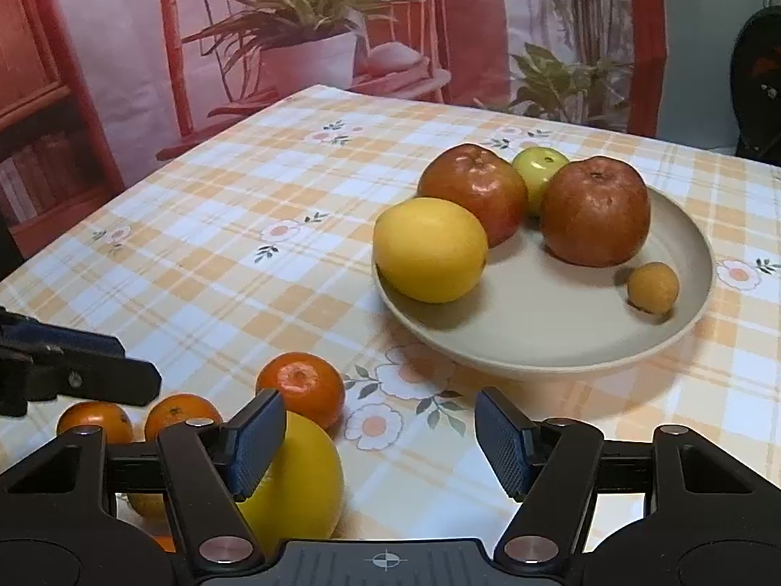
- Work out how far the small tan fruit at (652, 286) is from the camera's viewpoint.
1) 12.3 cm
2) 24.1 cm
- 2
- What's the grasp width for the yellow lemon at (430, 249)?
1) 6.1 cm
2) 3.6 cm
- 1
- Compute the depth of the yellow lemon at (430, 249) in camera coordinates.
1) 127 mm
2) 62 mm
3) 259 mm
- 3
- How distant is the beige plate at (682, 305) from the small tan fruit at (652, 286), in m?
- 0.023 m.
